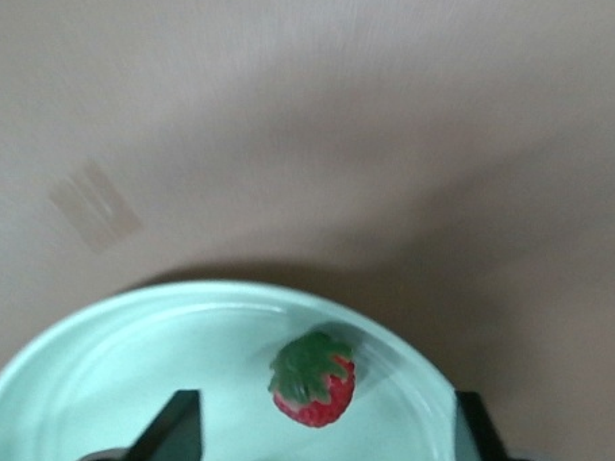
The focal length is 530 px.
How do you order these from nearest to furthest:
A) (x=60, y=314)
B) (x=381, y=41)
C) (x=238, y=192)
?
1. (x=381, y=41)
2. (x=238, y=192)
3. (x=60, y=314)

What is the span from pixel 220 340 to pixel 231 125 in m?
0.08

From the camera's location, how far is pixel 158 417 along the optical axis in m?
0.14

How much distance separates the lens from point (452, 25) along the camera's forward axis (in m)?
0.17

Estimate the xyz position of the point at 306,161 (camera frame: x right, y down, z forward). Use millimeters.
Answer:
(0, -24, 185)

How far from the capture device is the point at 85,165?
0.636 feet

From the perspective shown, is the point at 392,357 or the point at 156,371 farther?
the point at 156,371

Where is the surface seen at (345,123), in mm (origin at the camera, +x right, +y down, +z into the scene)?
(13, -37, 180)

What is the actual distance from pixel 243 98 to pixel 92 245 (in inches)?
3.14

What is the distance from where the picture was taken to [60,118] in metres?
0.19

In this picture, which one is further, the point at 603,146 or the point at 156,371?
the point at 156,371

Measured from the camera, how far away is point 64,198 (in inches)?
7.81

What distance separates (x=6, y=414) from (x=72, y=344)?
0.119 feet

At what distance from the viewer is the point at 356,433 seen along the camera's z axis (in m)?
0.21

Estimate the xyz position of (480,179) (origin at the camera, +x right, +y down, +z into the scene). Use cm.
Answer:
(6.1, -1.8, 18.0)

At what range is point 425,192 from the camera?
183 mm

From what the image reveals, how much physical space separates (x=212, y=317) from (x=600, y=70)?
16.2cm

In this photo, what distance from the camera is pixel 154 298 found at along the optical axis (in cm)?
18.3

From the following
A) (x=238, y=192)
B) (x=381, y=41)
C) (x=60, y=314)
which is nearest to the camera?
(x=381, y=41)

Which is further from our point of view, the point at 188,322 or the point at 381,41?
the point at 188,322

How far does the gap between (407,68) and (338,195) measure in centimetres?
5.0

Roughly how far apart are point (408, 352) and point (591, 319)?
0.250 ft

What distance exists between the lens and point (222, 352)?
0.20m
